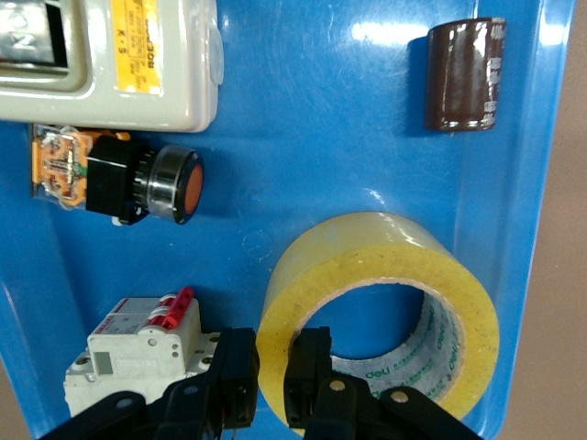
<question>Give me the depth of the spot at pixel (289, 313). Use centimetres. Answer in a sentence.</question>
<answer>The spot at pixel (289, 313) is at a depth of 14.3 cm.</answer>
<question>Compute the depth of the spot at pixel (158, 357) in camera coordinates. Use centimetres. Answer in a sentence.</question>
<answer>The camera sees the spot at pixel (158, 357) at a depth of 17.3 cm.</answer>
<question>closest to cam between the spot at pixel (182, 192) and the spot at pixel (460, 258)? Answer in a sentence.</question>
<answer>Out of the spot at pixel (182, 192) and the spot at pixel (460, 258), closest to the camera is the spot at pixel (182, 192).</answer>
<question>nearer the camera? the spot at pixel (160, 265) or the spot at pixel (519, 248)
Answer in a sentence.</question>
<answer>Checking the spot at pixel (160, 265) against the spot at pixel (519, 248), the one with less depth is the spot at pixel (519, 248).</answer>
<question>At what distance from the camera does the spot at pixel (65, 413) appear (centimetres)? Answer in a sentence.</question>
<answer>The spot at pixel (65, 413) is at a depth of 19.7 cm.</answer>
<question>How far off is the spot at pixel (460, 258) from the spot at pixel (158, 357) (centimetres)? Answer in a sentence.</question>
<answer>The distance from the spot at pixel (158, 357) to the spot at pixel (460, 258) is 16.5 cm.</answer>
<question>How long would a straight line from the spot at pixel (160, 265) to the spot at pixel (289, 313) be (centimetres)? Answer in a sentence.</question>
<answer>Measured in 3D, the distance from the spot at pixel (160, 265) to the spot at pixel (289, 313) is 9.1 cm.</answer>
